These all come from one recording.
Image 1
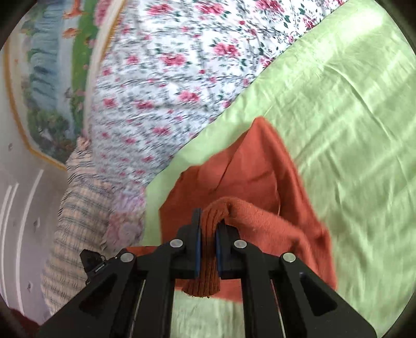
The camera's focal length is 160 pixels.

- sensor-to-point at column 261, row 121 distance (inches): 9.5
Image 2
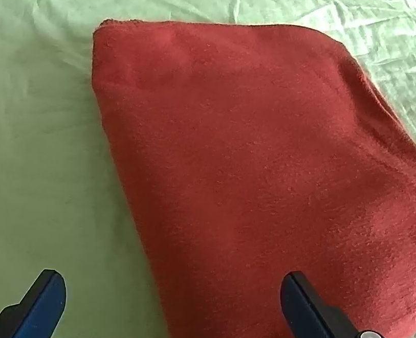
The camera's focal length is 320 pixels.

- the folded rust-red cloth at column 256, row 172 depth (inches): 7.6
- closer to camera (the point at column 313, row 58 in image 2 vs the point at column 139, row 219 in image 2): point at column 139, row 219 in image 2
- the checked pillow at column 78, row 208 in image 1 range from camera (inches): 24.5
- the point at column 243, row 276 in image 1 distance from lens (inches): 2.4
